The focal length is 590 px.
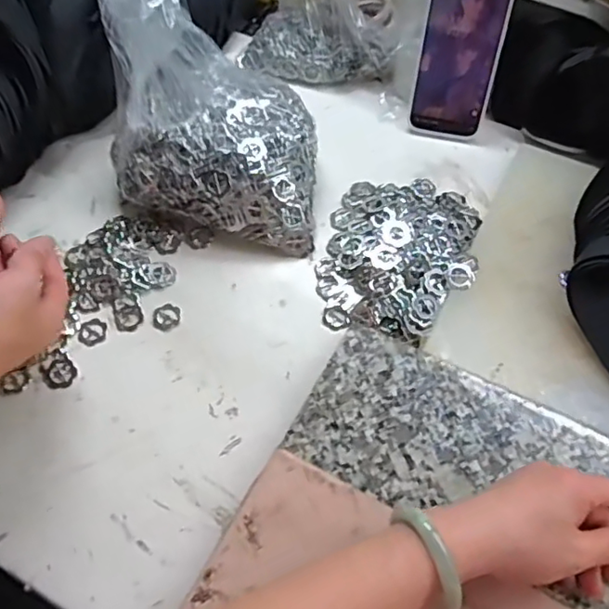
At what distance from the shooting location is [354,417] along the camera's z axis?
45.8cm

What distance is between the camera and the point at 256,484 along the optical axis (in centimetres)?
43.5

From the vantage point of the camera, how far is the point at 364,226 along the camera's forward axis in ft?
1.885

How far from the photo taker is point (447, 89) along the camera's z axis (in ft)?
2.015

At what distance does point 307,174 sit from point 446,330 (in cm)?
19.9

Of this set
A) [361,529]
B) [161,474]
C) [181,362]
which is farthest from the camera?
[181,362]

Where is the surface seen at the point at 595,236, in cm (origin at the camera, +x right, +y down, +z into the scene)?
(25.5, -6.0, 50.2)

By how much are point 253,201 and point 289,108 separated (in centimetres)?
10.7

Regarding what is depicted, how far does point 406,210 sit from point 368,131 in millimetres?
125

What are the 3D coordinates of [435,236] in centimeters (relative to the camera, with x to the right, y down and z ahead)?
(12.6, -6.5, 55.4)

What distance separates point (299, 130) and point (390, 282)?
0.568 feet

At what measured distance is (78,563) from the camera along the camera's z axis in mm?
432

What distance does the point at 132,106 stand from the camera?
0.535 meters

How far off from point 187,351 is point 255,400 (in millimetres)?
77

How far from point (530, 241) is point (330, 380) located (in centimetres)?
23.6

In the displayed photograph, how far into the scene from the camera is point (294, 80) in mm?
683

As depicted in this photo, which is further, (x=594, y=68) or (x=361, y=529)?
(x=594, y=68)

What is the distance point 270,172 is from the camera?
0.545 metres

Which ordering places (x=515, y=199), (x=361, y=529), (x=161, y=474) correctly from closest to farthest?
(x=361, y=529), (x=161, y=474), (x=515, y=199)

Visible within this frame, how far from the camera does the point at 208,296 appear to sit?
0.547 meters

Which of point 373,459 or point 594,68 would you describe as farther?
point 594,68

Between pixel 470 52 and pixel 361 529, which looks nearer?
pixel 361 529

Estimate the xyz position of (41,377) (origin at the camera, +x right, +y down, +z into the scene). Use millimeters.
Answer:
(-220, 61, 509)
